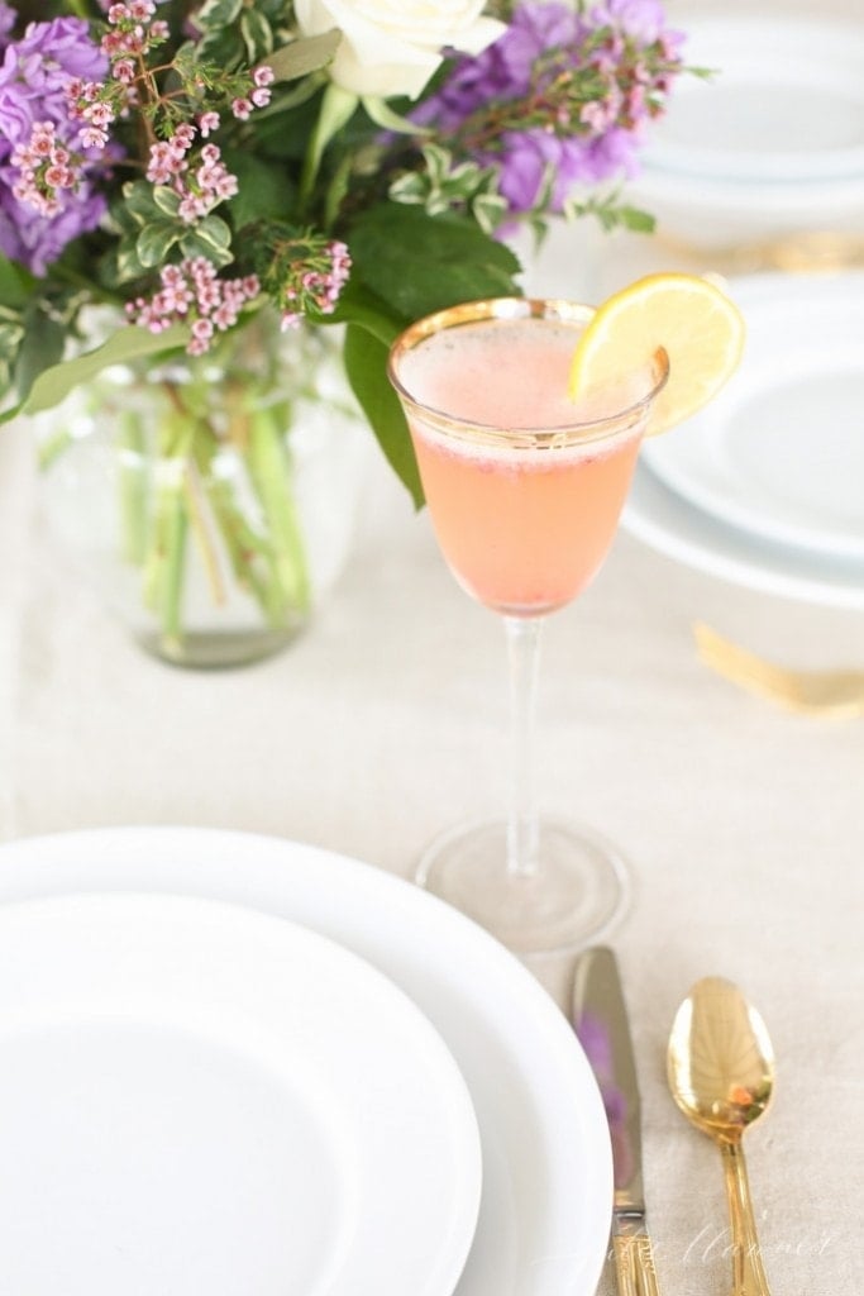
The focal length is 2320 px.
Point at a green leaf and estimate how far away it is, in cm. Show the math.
Location: (381, 405)
Endpoints: (352, 324), (420, 506)
Apparent size = sqrt((420 - 352)^2 + (506 - 324)^2) = 194 px
Physical size: about 5.8 cm
Distance = focal length * physical size / apparent size = 2320 * 5.8 / 194 = 69.4 cm
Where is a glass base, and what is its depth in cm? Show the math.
Location: (538, 896)
Endpoints: (419, 867), (629, 899)
Apparent size = sqrt((629 - 419)^2 + (899 - 867)^2) = 212 px
Physical size: about 6.6 cm
Distance = focal length * physical size / apparent size = 2320 * 6.6 / 212 = 72.2 cm
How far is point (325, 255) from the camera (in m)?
0.649
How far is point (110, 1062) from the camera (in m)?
0.610
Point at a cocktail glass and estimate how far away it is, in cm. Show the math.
Location: (520, 568)
Endpoints: (509, 299), (535, 952)
Apparent size = sqrt((535 - 509)^2 + (952 - 299)^2) = 654 px
Physical size: about 19.0 cm
Distance = focal length * physical size / apparent size = 2320 * 19.0 / 654 = 67.4 cm
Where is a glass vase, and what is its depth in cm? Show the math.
Location: (210, 491)
Endpoints: (122, 615), (329, 328)
Apparent size = sqrt((329 - 122)^2 + (615 - 328)^2) = 354 px
Physical size: about 12.1 cm
Distance = focal length * physical size / apparent size = 2320 * 12.1 / 354 = 79.3 cm
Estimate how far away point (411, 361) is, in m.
0.664
